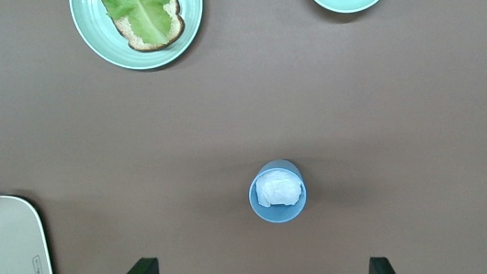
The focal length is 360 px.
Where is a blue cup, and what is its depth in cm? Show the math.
Location: (276, 213)
Edge pixels: (257, 214), (299, 171)
Size in pixels = sqrt((299 - 257)^2 + (214 - 171)^2) = 60 px
Physical size: about 8.5 cm
Depth = focal length * physical size / size in pixels = 360 * 8.5 / 60 = 51.0 cm
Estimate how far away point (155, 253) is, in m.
0.619
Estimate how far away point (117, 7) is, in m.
0.526
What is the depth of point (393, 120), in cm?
57.5
